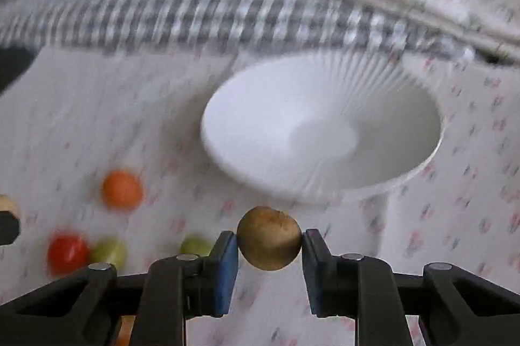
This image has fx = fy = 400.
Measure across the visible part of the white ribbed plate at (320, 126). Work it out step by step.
Actual size ≈ 21.1 cm
Edges: (201, 134), (441, 119)
Size in pixels = √((441 − 201)² + (134 − 119)²) = 240 px
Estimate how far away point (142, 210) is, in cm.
33.7
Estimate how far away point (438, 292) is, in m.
0.075
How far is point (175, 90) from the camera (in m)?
0.482
